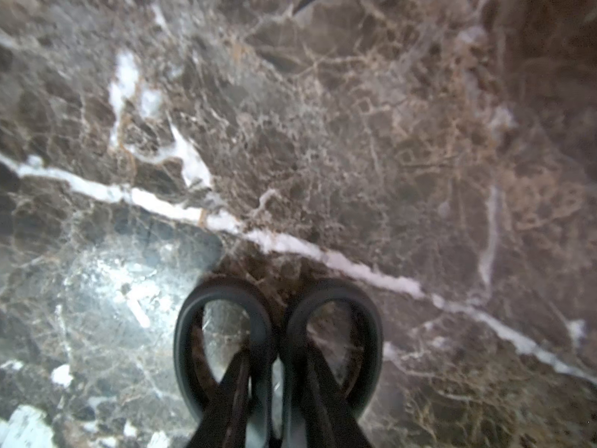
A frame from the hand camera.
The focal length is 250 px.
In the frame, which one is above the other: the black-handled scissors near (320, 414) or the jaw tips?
the jaw tips
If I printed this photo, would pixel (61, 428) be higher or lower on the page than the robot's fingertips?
lower
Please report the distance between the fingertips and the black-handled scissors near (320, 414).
27 millimetres
